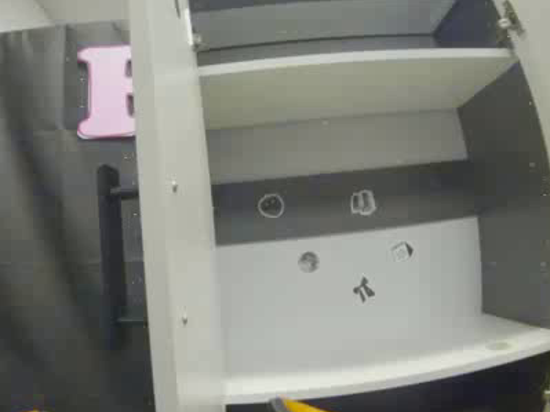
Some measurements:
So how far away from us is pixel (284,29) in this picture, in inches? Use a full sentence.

In camera coordinates, pixel (284,29) has a depth of 30.2in.

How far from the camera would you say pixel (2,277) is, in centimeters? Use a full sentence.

The camera is separated from pixel (2,277) by 87.4cm.

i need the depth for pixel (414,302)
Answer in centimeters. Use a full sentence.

From the lens, pixel (414,302) is about 75.2cm away.

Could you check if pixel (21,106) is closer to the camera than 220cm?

yes

